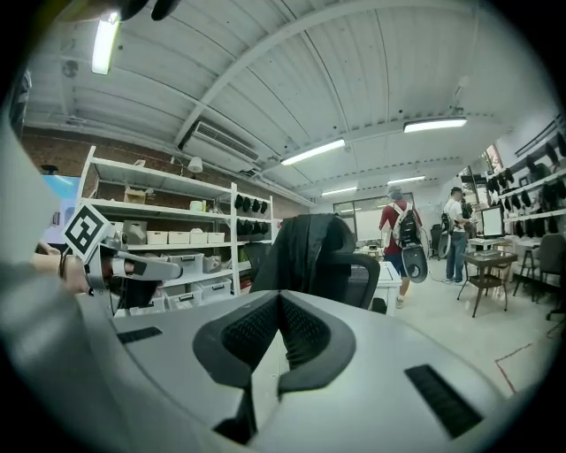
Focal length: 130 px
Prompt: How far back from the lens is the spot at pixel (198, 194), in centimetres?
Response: Approximately 212.0 cm

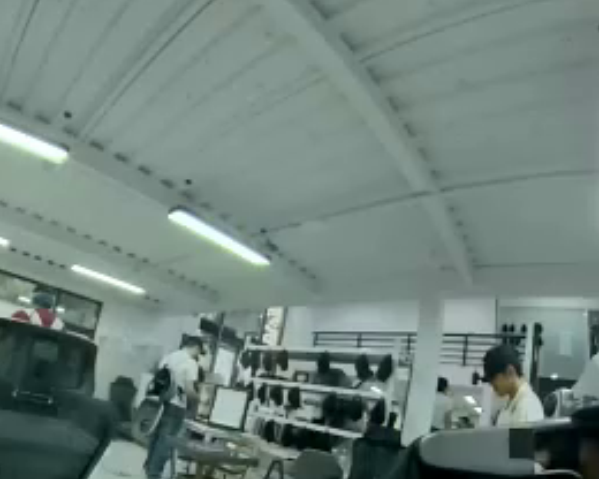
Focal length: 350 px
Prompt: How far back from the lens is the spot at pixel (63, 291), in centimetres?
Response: Approximately 449.1 cm

